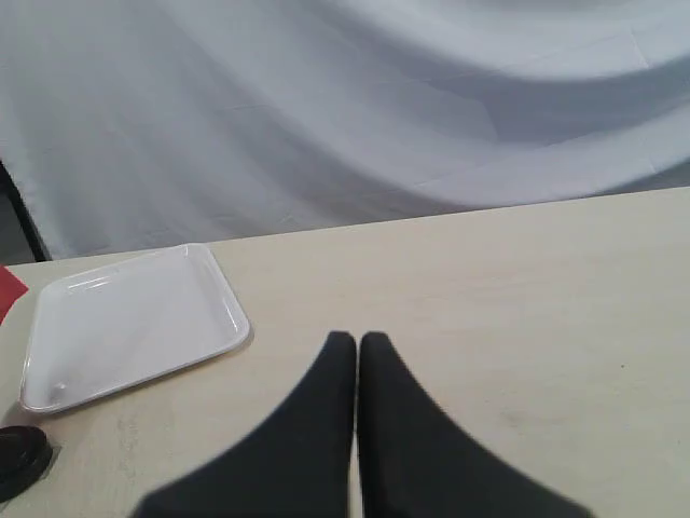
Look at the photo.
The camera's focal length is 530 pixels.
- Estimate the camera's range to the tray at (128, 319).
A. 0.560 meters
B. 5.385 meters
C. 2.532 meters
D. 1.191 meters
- A. 0.560 meters
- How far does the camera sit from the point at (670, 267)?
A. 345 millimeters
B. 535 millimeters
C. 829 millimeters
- B. 535 millimeters
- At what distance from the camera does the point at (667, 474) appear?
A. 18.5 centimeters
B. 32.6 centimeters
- B. 32.6 centimeters
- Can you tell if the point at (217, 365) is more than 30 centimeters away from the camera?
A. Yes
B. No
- A. Yes
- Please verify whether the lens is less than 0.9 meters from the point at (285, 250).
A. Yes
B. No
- A. Yes
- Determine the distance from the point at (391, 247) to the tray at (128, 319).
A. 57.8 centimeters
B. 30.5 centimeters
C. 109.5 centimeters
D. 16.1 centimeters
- B. 30.5 centimeters
